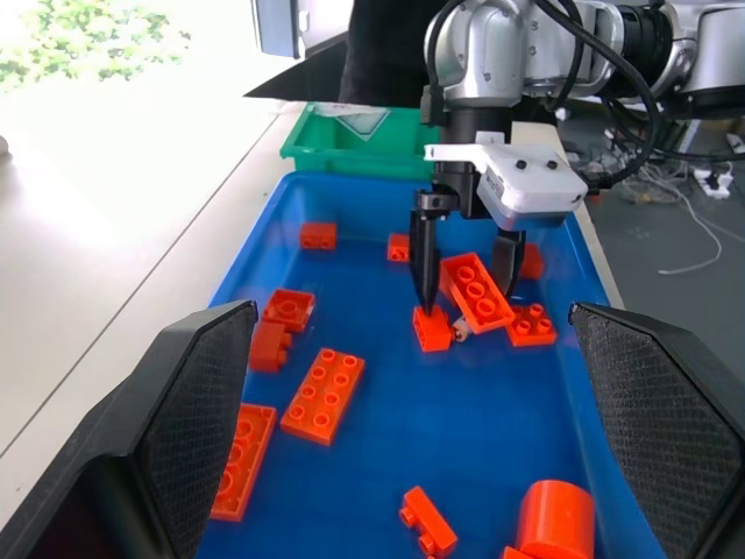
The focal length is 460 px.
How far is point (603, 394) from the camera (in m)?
0.09
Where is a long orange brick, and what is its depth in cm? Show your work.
Pixel: (476, 291)
Endpoints: (456, 304), (493, 280)
Apparent size = sqrt((493 - 456)**2 + (304 - 280)**2) = 44 px
True size ~ 3.1 cm
Distance from the camera = focal length * true size / apparent size = 460 * 3.1 / 44 = 32.4 cm
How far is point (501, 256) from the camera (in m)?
0.31
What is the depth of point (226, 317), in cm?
8.6
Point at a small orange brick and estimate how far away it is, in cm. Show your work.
Pixel: (434, 331)
Endpoints: (432, 311), (435, 351)
Apparent size = sqrt((435 - 432)**2 + (351 - 311)**2) = 40 px
True size ~ 2.7 cm
Distance from the camera = focal length * true size / apparent size = 460 * 2.7 / 40 = 31.1 cm
